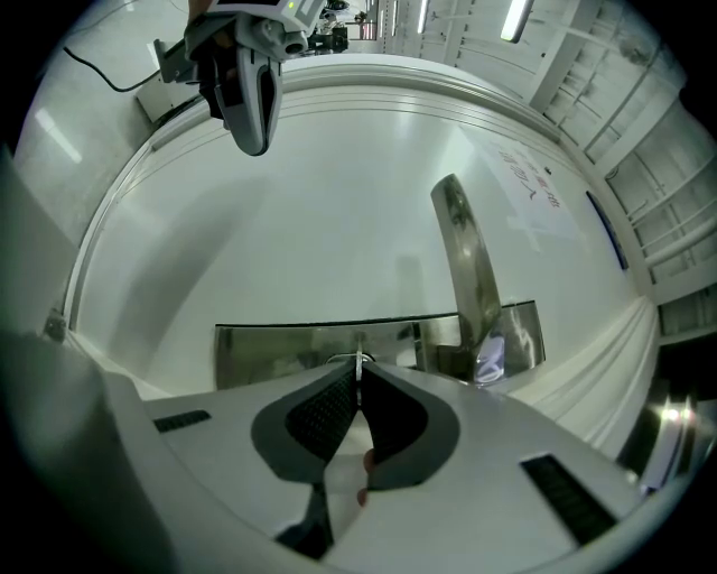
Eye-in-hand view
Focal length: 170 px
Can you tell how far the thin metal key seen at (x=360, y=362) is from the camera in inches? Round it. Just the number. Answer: 4
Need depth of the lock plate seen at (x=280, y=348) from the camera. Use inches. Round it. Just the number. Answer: 5
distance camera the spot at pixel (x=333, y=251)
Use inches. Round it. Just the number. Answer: 6
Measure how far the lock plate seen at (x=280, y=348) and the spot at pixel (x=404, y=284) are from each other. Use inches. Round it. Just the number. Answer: 5
